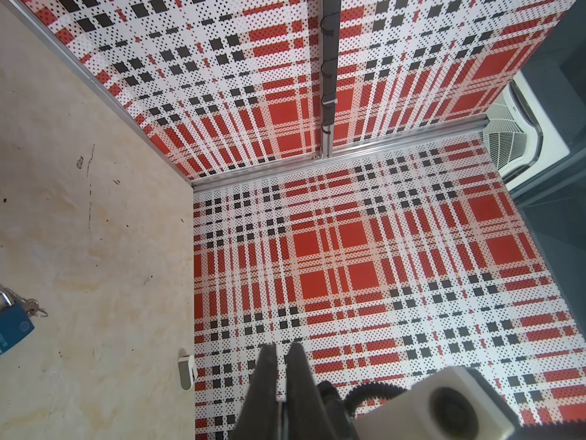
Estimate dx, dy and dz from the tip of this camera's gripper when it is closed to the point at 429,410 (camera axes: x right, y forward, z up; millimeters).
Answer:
(75, 38, -42)

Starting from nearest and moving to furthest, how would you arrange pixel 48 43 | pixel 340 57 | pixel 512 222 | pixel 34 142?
pixel 34 142
pixel 48 43
pixel 340 57
pixel 512 222

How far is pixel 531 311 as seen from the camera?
2.097ft

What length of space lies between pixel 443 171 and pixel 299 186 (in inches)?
17.28

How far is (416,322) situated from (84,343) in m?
0.70

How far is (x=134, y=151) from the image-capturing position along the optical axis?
0.53 meters

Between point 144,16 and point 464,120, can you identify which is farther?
point 464,120

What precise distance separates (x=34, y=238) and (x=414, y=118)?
874 millimetres

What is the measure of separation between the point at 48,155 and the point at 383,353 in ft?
2.52

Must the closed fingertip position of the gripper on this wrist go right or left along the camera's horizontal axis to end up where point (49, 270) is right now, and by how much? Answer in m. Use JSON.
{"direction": "left", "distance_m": 0.316}

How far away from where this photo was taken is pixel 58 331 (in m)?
0.31

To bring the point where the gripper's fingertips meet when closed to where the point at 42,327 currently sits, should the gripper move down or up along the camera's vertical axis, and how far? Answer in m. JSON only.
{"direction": "down", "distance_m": 0.074}

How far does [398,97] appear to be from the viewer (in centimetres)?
65.6

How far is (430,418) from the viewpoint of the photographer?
131mm

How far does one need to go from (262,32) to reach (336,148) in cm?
40.9

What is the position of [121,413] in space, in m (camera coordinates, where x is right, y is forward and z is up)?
(-0.273, 0.383, -0.286)

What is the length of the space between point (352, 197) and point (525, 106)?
2.05 metres

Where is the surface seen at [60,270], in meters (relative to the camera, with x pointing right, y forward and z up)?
(-0.320, 0.325, -0.065)

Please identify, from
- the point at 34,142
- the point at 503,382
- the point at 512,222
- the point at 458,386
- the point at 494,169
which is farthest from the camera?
the point at 494,169

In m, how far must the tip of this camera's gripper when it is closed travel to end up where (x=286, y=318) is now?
0.63

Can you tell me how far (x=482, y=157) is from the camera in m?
0.78

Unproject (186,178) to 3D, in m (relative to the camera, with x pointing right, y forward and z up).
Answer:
(-0.349, 0.791, 0.128)

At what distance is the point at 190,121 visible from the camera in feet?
2.04

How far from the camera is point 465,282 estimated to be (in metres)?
0.68

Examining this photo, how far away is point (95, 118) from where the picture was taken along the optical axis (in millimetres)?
430

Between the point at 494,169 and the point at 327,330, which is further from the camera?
the point at 494,169
